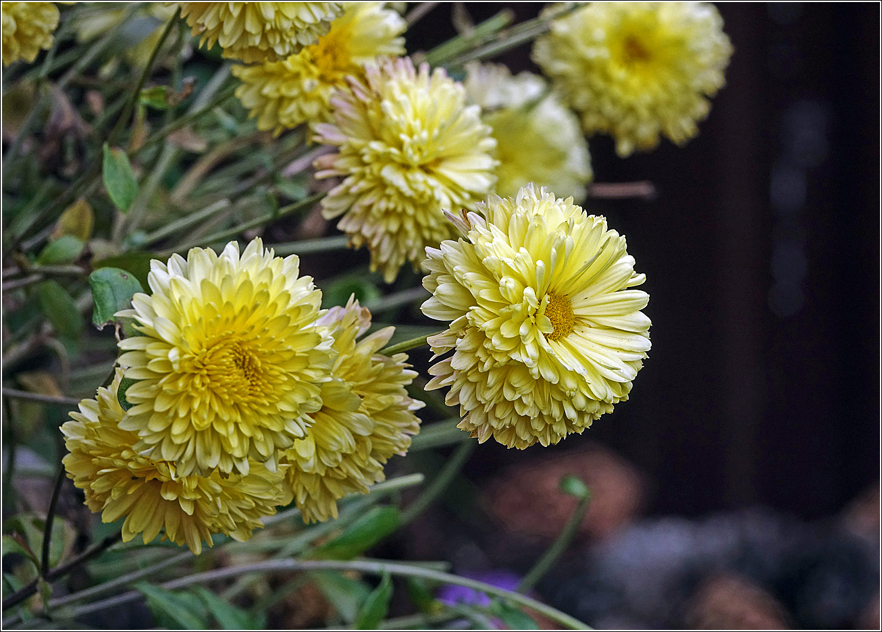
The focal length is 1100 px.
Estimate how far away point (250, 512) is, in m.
0.235
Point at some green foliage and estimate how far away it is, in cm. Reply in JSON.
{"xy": [119, 178], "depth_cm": 28.4}
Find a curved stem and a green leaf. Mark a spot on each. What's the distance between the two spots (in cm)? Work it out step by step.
Curved stem: pixel (352, 563), depth ~ 30.8 cm
Green leaf: pixel (360, 534), depth ~ 31.9 cm
Gap across the image ~ 0.6 cm
Depth gap = 31.9 - 30.8 = 1.1 cm
Straight-line distance = sqrt(gap across the image**2 + depth gap**2) = sqrt(0.6**2 + 1.1**2) = 1.3 cm
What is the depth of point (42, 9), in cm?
27.2
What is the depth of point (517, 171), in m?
0.348
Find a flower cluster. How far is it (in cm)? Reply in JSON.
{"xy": [236, 403], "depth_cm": 22.7}
